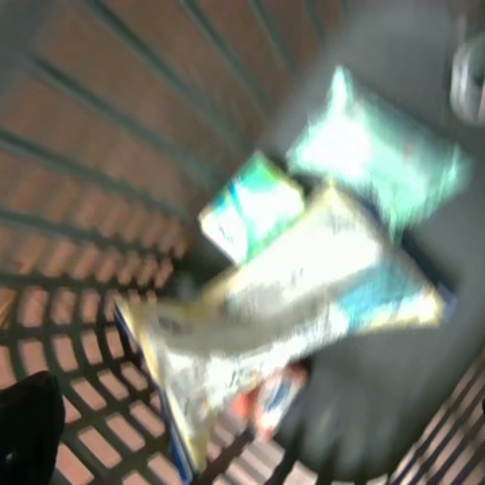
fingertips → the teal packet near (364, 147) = 29.6 cm
